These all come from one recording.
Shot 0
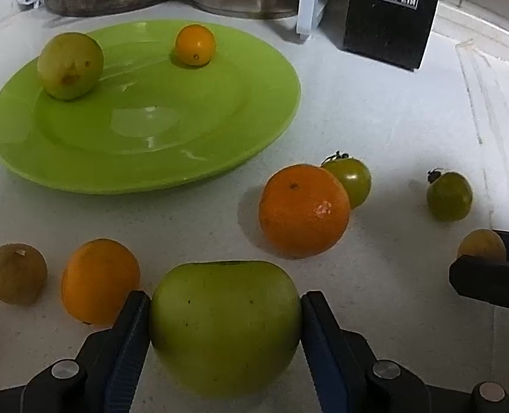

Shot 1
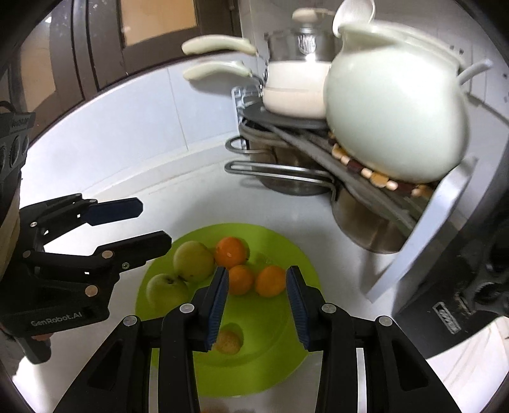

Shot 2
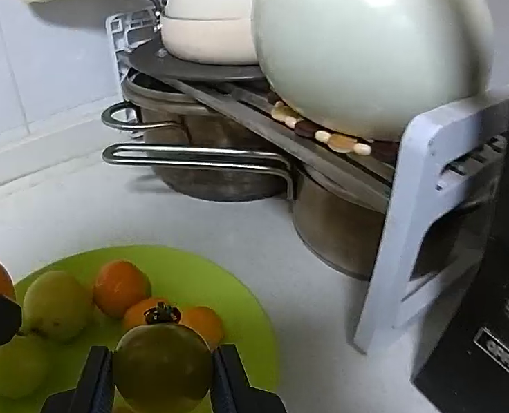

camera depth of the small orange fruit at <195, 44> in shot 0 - 26.1 centimeters
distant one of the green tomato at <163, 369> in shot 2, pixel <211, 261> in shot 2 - pixel <211, 261> in shot 2
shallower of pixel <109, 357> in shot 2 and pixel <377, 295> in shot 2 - pixel <109, 357> in shot 2
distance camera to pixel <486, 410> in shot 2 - 20.5 centimeters
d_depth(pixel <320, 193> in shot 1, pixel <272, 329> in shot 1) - 14.8 centimeters
